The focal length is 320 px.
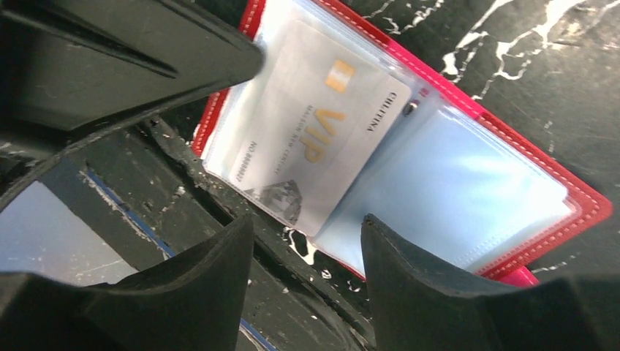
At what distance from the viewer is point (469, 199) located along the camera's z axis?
0.411 ft

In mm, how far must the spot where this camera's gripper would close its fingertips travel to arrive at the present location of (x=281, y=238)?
48

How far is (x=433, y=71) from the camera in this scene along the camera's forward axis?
119mm

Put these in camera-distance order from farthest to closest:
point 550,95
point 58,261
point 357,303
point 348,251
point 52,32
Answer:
point 58,261
point 357,303
point 348,251
point 550,95
point 52,32

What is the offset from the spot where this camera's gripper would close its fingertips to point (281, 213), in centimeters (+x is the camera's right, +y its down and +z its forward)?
(-1.3, -0.1, 1.6)

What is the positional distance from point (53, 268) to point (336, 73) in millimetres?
393

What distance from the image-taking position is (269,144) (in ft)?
0.491

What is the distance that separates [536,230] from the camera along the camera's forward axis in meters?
0.122

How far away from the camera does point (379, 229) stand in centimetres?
11.8

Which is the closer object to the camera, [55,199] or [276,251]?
[276,251]

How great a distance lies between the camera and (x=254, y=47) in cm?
12.4

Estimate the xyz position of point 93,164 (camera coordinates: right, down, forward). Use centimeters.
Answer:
(-16.0, -1.1, 23.2)

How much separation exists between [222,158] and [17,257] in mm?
378

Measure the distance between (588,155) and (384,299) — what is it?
0.090 meters

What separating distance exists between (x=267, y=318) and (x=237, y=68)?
7.27 inches

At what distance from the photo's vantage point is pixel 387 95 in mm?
119

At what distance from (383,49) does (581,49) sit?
63 mm

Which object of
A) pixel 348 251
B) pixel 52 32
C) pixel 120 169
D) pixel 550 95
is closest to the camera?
pixel 52 32

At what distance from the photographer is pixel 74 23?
0.293 ft

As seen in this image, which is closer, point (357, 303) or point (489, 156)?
point (489, 156)

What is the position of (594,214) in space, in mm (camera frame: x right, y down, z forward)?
(108, 14, 120)

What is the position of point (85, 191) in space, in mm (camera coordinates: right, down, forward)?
(-178, 10, 248)

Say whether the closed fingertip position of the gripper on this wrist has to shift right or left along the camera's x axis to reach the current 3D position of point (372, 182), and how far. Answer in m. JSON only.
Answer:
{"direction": "right", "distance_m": 0.029}

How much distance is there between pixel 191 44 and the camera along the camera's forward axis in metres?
0.109

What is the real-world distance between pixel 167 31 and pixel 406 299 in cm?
10.8

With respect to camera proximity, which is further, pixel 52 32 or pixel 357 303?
pixel 357 303

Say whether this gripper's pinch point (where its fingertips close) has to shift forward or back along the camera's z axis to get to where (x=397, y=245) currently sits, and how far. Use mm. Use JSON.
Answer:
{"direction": "back", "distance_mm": 48}
